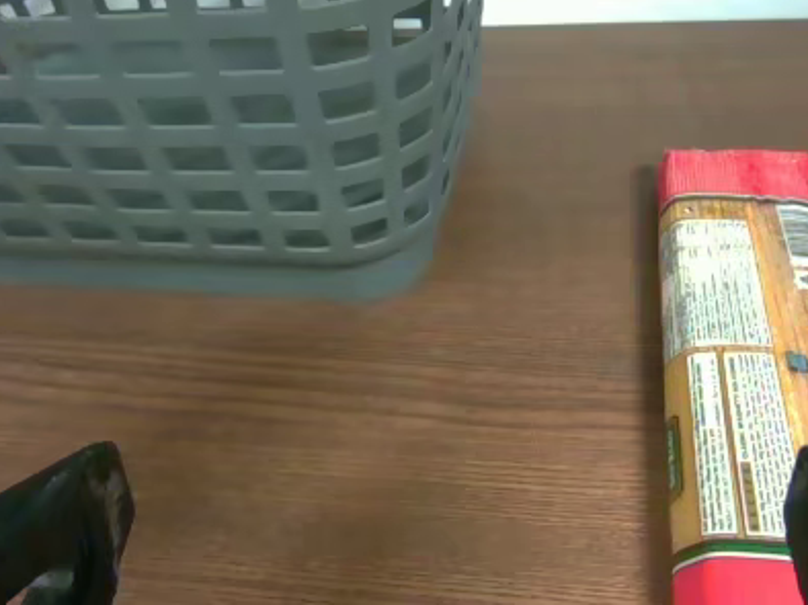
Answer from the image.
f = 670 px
> which way to nudge the arm for the orange pasta packet at [774, 380], left or right
Answer "N/A" if you can't see it.
right
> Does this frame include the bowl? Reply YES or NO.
NO.
> Is there a scale in view? Reply YES or NO.
NO.
